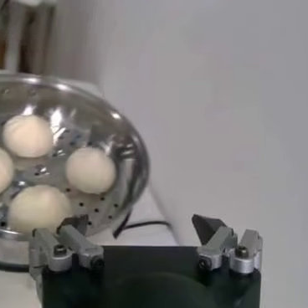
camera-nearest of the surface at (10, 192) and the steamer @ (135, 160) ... surface at (10, 192)
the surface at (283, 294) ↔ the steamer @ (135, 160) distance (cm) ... 29.4
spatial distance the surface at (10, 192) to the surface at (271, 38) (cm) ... 43.2
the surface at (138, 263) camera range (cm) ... 14.9
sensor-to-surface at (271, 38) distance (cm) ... 42.7
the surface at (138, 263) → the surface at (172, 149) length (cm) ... 49.6
